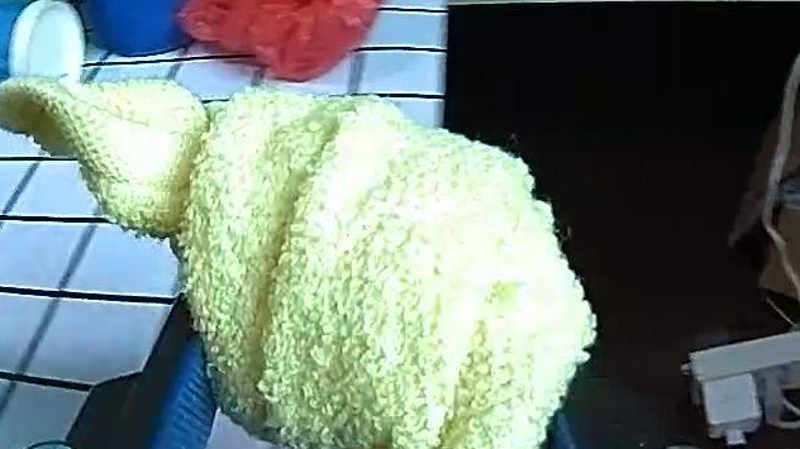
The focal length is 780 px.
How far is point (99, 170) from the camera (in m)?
0.106
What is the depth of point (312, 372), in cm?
9.0
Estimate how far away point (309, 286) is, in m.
0.091
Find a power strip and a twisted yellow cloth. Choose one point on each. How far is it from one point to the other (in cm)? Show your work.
Power strip: at (756, 375), depth ≈ 59.9 cm
Twisted yellow cloth: at (379, 268), depth ≈ 8.9 cm
Difference in the image plane ≈ 40.8 cm
Depth difference = 59.9 − 8.9 = 51.0 cm
Total distance = √(difference in the image plane² + depth difference²) = √(40.8² + 51.0²) = 65.3 cm
